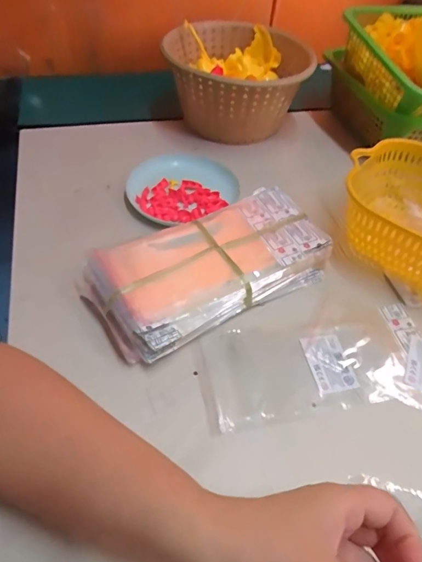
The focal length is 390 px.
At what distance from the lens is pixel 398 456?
12.92 inches

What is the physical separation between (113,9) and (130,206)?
0.416 m

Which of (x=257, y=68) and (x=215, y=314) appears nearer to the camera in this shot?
(x=215, y=314)

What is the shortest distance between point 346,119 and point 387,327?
1.515 feet

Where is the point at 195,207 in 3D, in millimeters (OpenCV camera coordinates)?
(-20, -96, 508)

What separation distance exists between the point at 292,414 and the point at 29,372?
0.219m

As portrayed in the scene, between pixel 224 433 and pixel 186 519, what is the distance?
117 millimetres

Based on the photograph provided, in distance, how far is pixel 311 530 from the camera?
20.7 cm

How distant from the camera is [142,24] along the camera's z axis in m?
0.723

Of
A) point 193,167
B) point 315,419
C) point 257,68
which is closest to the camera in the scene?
point 315,419

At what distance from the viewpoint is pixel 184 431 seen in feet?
1.084

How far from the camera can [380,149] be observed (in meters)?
0.495

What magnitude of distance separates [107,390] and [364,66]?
55.3 centimetres

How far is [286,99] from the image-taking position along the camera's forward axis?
0.568 m

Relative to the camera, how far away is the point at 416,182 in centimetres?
52.5

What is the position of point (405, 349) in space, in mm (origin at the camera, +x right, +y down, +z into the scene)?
(198, 69, 397)

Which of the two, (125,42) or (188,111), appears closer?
(188,111)

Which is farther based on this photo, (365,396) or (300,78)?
(300,78)

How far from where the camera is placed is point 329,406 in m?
0.353

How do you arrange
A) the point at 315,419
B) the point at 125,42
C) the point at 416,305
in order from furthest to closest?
1. the point at 125,42
2. the point at 416,305
3. the point at 315,419

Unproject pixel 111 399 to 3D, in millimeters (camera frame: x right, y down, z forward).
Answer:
(-91, 108, 358)

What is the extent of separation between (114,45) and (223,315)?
608 millimetres

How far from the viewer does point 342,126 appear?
0.723m
